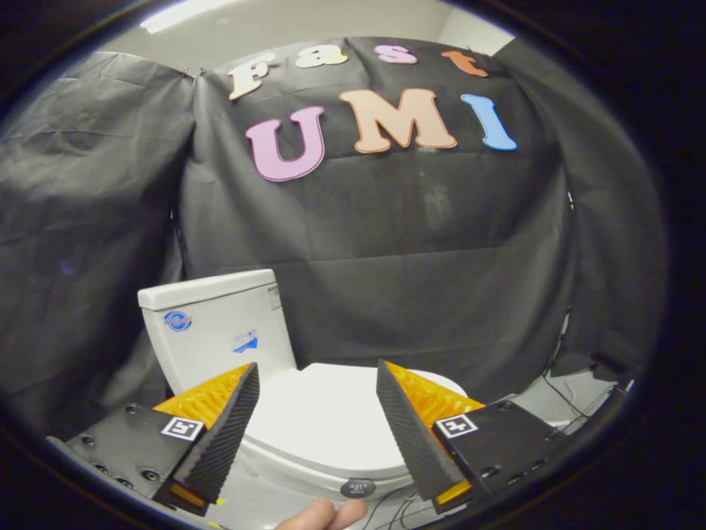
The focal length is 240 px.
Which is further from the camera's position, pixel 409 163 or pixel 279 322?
pixel 409 163

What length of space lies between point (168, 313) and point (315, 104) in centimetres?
86.2

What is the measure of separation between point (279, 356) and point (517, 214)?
0.89 m

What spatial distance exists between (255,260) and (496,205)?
84.7 centimetres

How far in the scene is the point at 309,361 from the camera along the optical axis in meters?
0.76

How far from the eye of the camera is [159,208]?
656 millimetres

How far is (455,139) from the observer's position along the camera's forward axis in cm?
65.0

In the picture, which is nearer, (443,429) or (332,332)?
(443,429)

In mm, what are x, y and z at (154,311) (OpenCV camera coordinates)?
(-317, 84, 285)

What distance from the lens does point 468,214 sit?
693 mm

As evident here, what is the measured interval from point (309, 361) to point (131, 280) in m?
0.68

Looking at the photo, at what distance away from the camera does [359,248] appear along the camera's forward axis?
0.74 meters

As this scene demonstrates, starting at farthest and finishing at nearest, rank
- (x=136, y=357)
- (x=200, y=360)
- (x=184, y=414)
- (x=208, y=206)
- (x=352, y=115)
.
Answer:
(x=208, y=206), (x=352, y=115), (x=136, y=357), (x=200, y=360), (x=184, y=414)

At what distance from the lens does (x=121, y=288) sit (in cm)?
45.7

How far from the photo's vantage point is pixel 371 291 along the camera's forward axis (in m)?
0.74

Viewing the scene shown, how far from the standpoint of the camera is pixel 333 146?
69.7cm

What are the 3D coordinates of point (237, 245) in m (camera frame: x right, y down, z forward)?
(-0.407, -0.084, 0.787)
